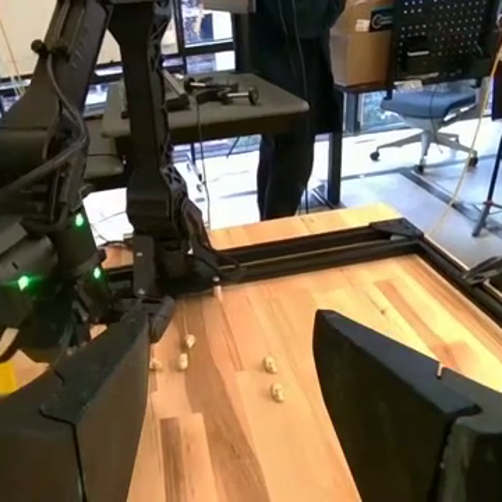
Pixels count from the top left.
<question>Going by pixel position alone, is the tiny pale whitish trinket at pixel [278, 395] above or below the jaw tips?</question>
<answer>below</answer>
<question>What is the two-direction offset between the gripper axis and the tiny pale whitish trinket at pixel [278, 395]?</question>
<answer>right: 3.0 inches, down: 10.0 inches</answer>
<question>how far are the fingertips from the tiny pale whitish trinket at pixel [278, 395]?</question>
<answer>~15.6 inches</answer>
